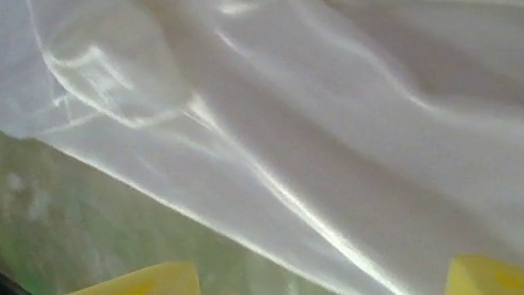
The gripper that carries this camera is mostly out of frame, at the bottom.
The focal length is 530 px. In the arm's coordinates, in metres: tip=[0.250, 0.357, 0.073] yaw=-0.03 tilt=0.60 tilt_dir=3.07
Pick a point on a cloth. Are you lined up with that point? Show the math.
Cloth: pixel (392, 19)
Going straight down, the gripper lands at: (448, 139)
Gap right in the image ≈ -0.016 m
Gap up in the image ≈ 0.030 m
Image right, in the arm's axes = (cos(yaw), sin(yaw)) = (cos(-0.03), sin(-0.03)) = (1.000, -0.030)
Image up, in the arm's axes = (-sin(yaw), cos(yaw)) = (0.030, 1.000)
Move = gap right × image right + gap up × image up = -0.016 × (1.000, -0.030) + 0.030 × (0.030, 1.000) = (-0.015, 0.030) m
Goal = tip + move = (0.250, 0.357) + (-0.015, 0.030) = (0.235, 0.387) m
Length of the move = √((-0.015)² + 0.030²) = 0.034 m
Lined up (within 0.02 m)? 0.034 ≥ 0.02, so no
